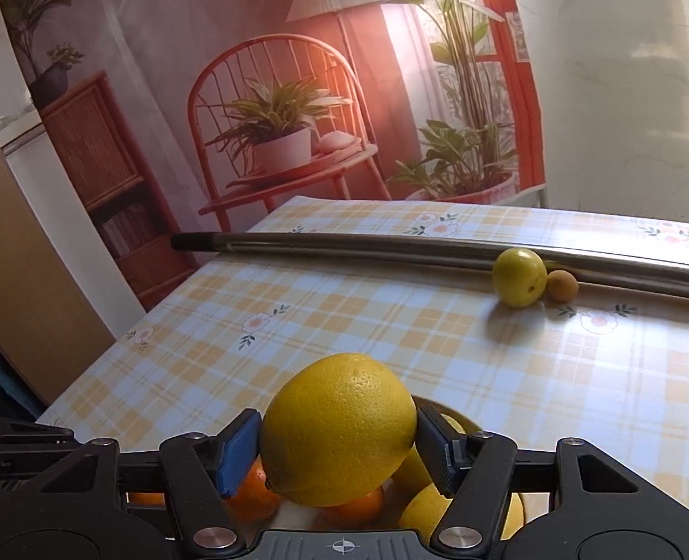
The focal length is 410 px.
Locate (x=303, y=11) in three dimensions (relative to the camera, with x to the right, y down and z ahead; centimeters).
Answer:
(-9.1, -62.2, 81.2)

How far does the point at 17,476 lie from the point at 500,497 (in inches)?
9.31

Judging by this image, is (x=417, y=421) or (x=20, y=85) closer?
(x=417, y=421)

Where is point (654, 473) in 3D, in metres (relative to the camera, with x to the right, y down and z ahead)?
(0.180, 0.106, 0.171)

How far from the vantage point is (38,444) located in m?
0.18

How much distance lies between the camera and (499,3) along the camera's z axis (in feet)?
2.85

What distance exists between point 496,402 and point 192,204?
35.84 inches

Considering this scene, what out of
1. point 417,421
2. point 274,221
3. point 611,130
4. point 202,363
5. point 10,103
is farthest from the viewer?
point 611,130

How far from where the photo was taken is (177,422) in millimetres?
329

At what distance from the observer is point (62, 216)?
0.96 metres

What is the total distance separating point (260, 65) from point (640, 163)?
1.17 meters

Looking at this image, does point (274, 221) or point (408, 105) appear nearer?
point (274, 221)

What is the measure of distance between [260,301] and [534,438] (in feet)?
1.05

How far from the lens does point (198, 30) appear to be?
0.79 meters

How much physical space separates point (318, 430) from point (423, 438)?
32 mm

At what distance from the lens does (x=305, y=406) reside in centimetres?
12.2

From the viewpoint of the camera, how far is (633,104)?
982 mm

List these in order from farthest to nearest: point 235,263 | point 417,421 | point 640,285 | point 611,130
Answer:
point 611,130 > point 235,263 > point 640,285 > point 417,421

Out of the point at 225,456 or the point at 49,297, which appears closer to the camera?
the point at 225,456

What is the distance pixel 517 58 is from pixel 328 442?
45.65 inches

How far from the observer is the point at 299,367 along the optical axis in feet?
1.13

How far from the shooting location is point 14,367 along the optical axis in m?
0.90

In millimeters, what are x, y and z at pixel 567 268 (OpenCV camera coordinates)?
(189, -14, 318)
